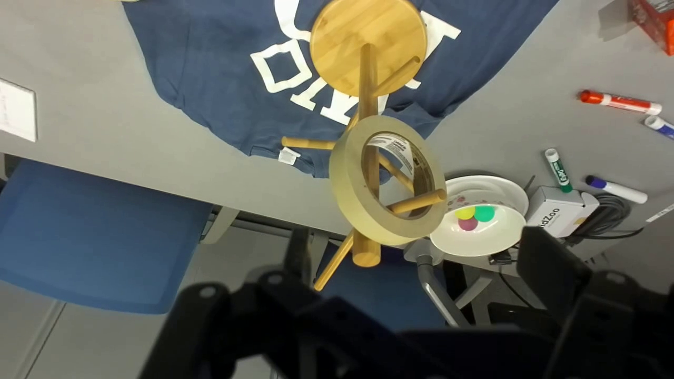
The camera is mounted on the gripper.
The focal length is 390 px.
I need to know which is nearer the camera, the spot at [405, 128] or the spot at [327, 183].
The spot at [405, 128]
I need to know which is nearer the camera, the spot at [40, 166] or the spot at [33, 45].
The spot at [33, 45]
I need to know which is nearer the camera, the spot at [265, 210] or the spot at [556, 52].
The spot at [556, 52]
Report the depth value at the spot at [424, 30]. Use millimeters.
516 millimetres
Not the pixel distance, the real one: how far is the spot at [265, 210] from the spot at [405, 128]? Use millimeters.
573 millimetres
